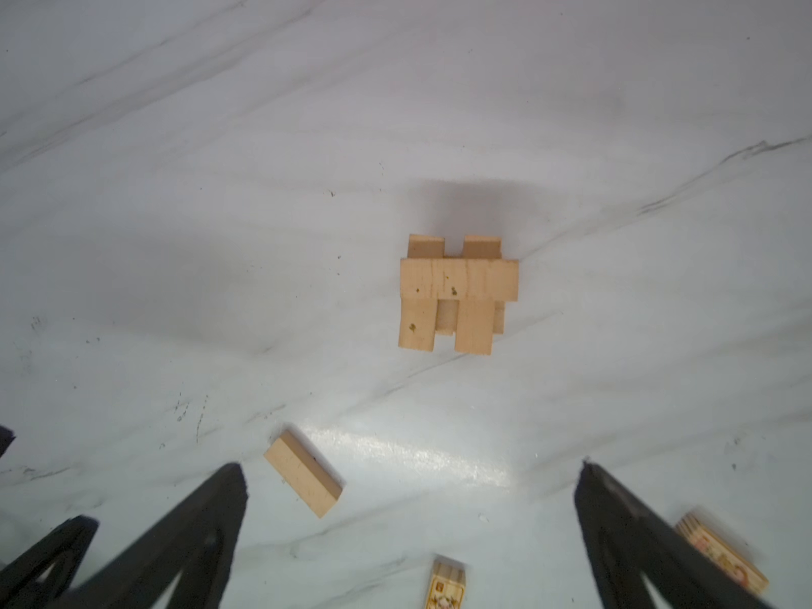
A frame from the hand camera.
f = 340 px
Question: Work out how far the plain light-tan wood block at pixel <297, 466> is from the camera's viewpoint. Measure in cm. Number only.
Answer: 30.7

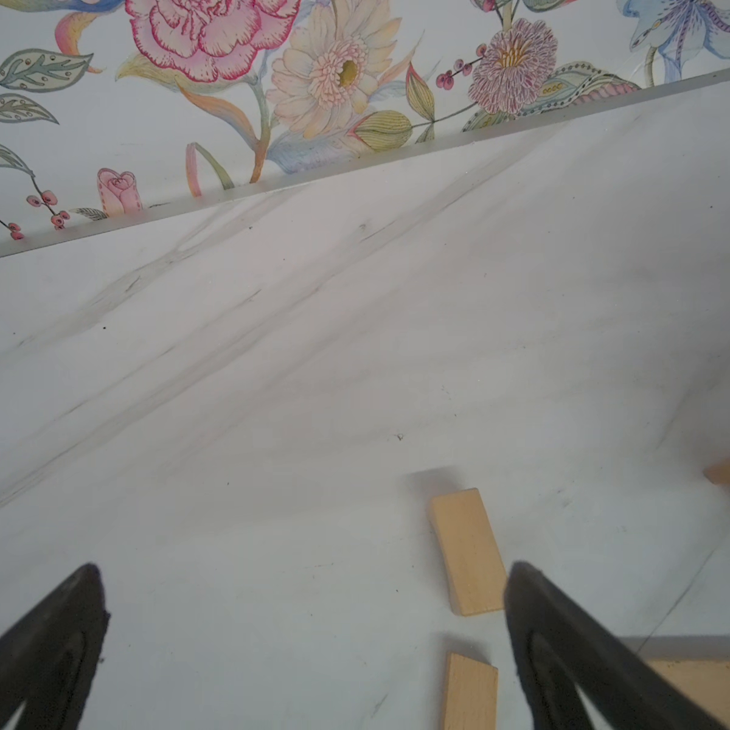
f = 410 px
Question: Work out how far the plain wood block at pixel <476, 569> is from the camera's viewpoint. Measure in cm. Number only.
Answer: 23.0

